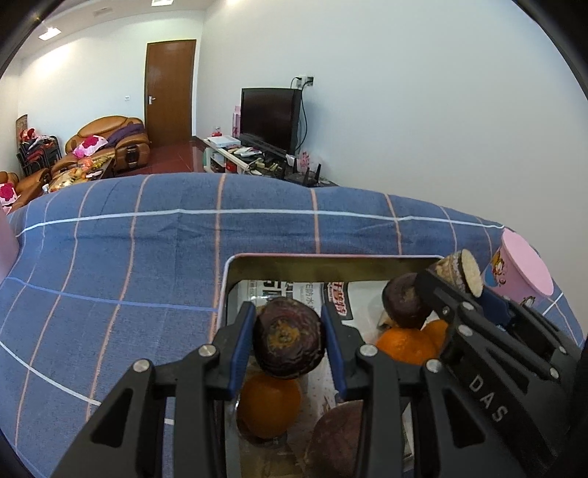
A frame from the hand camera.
the metal tin @ 235,268 z-depth (inches)	6.2
the blue checked tabletop @ 128,257 z-depth (inches)	7.0
the orange @ 268,408 z-depth (inches)	3.6
the dark wrinkled fruit @ 290,338 z-depth (inches)	3.8
point 308,264 z-depth (inches)	6.8
point 329,268 z-depth (inches)	7.1
d(the dark wrinkled fruit @ 290,338, point 329,268) (inches)	3.6
point-to-point distance the orange @ 268,408–the blue checked tabletop @ 128,257 (inches)	7.2
